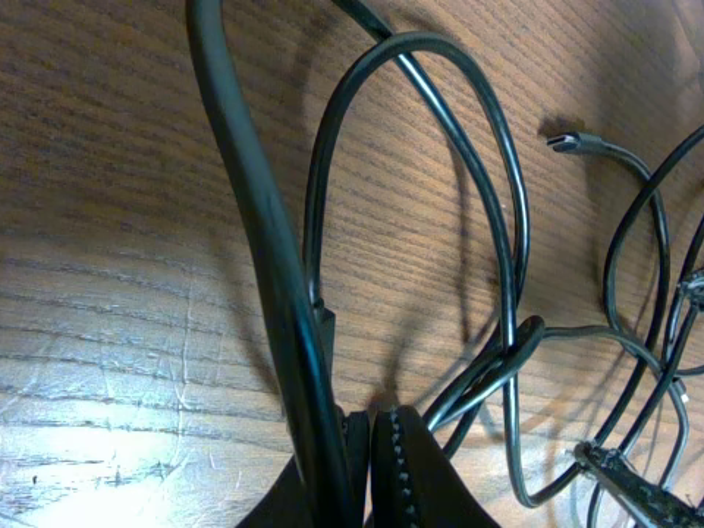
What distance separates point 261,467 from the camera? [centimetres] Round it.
15 cm
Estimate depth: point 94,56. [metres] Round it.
0.10 m
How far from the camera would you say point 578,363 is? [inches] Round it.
9 in
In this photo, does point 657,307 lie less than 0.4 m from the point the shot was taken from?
Yes
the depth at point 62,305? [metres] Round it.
0.11 m
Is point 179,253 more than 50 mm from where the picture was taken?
Yes
